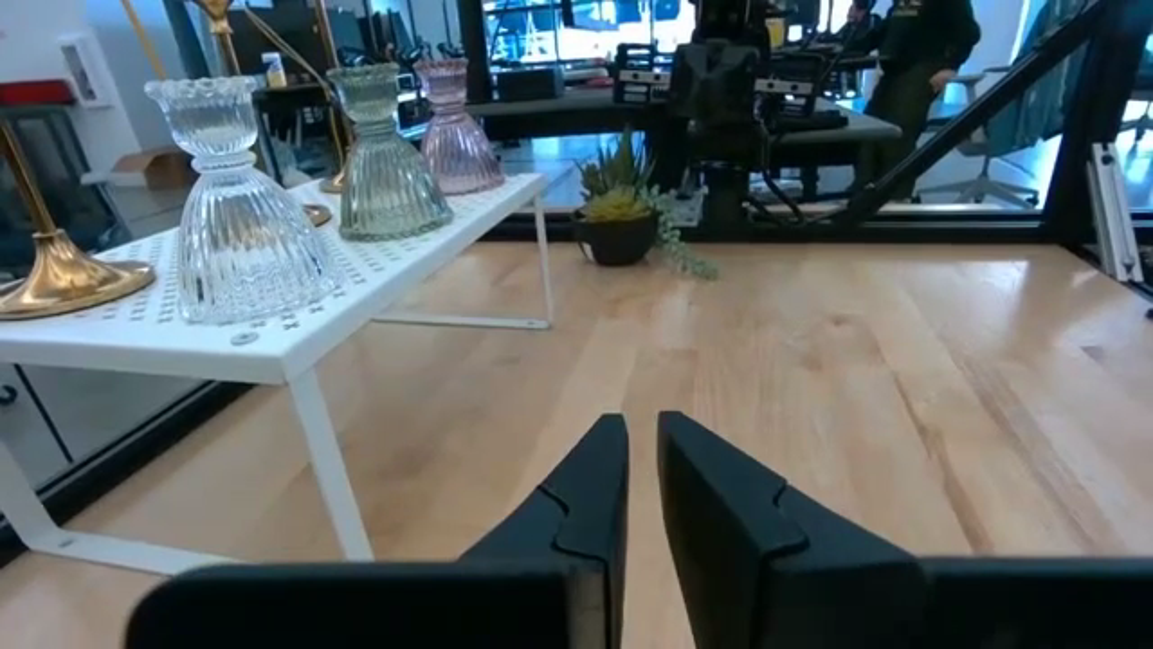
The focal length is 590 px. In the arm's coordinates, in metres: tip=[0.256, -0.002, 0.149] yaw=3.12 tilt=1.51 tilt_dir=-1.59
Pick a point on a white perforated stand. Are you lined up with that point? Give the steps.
White perforated stand: pixel (130, 336)
Where the gripper would land if lowered vertically: below the image
Gap right in the image ≈ -0.194 m
Gap up in the image ≈ 0.118 m
Image right, in the arm's axes = (cos(yaw), sin(yaw)) = (cos(3.12), sin(3.12)) = (-1.000, 0.022)
Image up, in the arm's axes = (-sin(yaw), cos(yaw)) = (-0.022, -1.000)
Move = gap right × image right + gap up × image up = -0.194 × (-1.000, 0.022) + 0.118 × (-0.022, -1.000) = (0.191, -0.122) m
New position = tip + move = (0.256, -0.002) + (0.191, -0.122) = (0.447, -0.124) m
Distance to move = √(0.191² + (-0.122)²) = 0.227 m
Lined up (within 0.02 m)? 0.227 ≥ 0.02, so no
